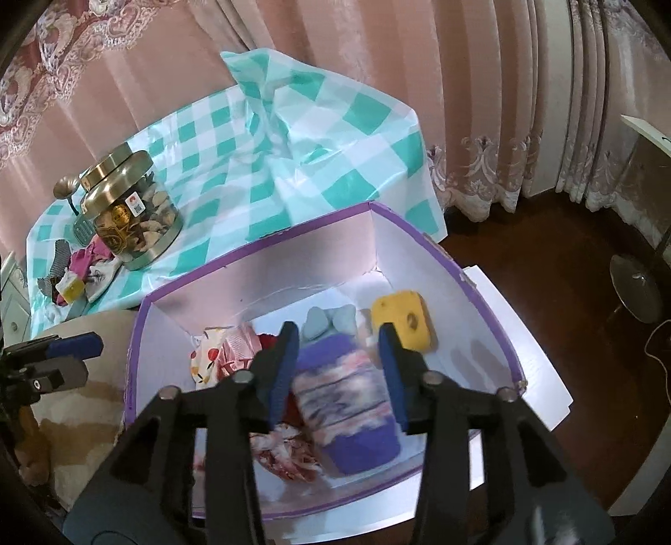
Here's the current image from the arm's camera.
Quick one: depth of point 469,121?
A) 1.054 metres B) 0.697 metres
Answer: B) 0.697 metres
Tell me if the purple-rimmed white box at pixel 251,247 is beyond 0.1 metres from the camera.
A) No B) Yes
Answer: B) Yes
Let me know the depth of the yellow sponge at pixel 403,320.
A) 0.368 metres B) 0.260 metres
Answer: B) 0.260 metres
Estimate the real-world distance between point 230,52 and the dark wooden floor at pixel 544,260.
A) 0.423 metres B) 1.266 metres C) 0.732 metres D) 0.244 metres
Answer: B) 1.266 metres
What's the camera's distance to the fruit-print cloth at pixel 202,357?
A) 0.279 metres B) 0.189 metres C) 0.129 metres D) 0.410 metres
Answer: A) 0.279 metres
